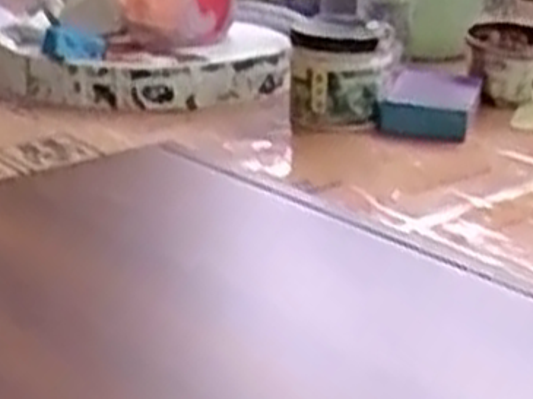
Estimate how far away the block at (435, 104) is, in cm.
97.4
